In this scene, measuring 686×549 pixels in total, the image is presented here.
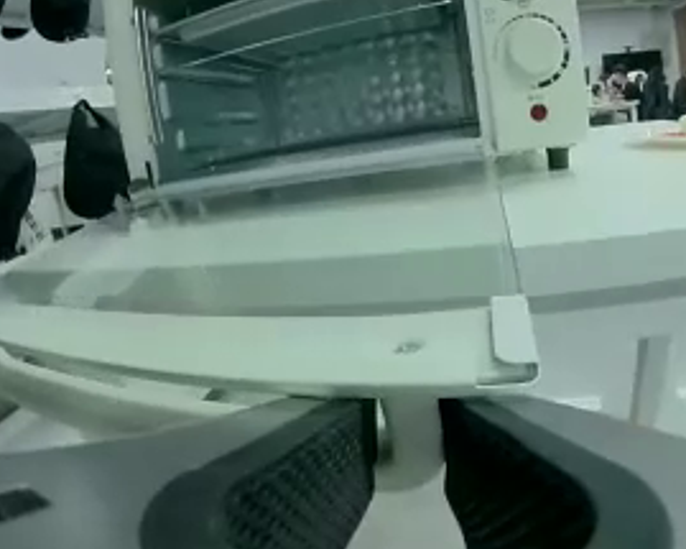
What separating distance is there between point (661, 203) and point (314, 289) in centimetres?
16.9

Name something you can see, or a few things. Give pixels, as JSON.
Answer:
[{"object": "toaster oven", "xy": [327, 29]}]

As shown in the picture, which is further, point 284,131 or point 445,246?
point 284,131

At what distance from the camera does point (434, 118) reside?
471 mm

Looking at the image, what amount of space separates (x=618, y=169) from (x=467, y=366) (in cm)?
22.5

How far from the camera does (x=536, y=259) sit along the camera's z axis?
0.134 metres

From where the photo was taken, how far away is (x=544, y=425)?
81 mm

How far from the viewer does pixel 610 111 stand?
11.423 feet

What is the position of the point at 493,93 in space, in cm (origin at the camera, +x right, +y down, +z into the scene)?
(10.3, -12.4, 23.3)

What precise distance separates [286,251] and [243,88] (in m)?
0.420

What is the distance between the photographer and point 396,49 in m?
0.450

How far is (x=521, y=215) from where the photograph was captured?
0.555 feet

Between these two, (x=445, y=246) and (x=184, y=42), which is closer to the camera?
(x=445, y=246)

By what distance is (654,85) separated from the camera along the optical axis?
3379mm

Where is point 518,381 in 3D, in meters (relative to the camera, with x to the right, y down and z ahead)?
(0.043, 0.029, 0.092)

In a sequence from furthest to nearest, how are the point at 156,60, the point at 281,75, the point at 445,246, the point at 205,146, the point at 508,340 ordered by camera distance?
1. the point at 281,75
2. the point at 205,146
3. the point at 156,60
4. the point at 445,246
5. the point at 508,340

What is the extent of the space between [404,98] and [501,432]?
480 mm

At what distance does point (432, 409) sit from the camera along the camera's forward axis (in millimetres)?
102
